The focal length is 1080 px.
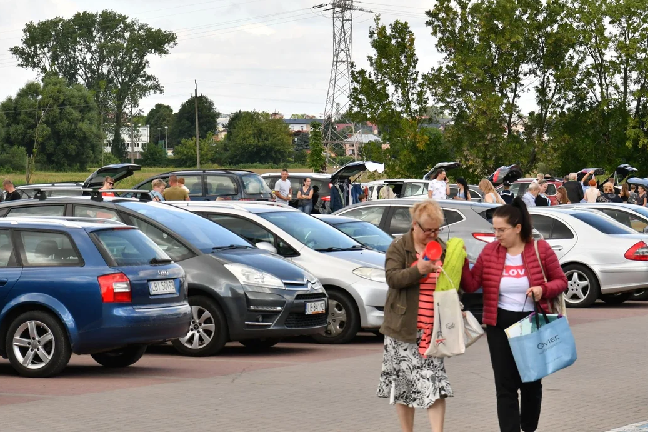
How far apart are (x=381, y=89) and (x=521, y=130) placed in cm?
856

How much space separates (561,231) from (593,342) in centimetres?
484

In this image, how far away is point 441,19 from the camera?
158ft

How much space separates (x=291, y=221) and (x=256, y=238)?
24.7 inches

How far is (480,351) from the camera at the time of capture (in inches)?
484

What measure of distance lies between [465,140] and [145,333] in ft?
134

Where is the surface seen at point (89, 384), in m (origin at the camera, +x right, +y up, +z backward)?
(-2.15, -1.55, -9.88)

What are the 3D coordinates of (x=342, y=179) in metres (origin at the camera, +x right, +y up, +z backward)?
(0.52, 1.00, -29.83)

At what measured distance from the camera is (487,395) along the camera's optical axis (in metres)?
9.13

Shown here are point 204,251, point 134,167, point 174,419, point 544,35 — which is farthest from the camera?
point 544,35

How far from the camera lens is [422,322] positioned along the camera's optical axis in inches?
254

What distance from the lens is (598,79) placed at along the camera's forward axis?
5299 centimetres

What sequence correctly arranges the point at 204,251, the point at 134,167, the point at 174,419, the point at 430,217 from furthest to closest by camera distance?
1. the point at 134,167
2. the point at 204,251
3. the point at 174,419
4. the point at 430,217

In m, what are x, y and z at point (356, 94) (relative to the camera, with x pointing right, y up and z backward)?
(1.43, 5.34, -47.24)

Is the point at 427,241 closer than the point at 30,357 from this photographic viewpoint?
Yes

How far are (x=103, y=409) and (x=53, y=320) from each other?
1.95m

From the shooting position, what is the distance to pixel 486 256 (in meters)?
6.59

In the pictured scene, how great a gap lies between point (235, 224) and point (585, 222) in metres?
6.57

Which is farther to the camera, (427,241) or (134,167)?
(134,167)

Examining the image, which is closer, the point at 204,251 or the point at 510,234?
the point at 510,234

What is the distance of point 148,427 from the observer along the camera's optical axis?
300 inches

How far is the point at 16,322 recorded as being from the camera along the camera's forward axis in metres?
10.2

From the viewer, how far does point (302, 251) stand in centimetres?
1331
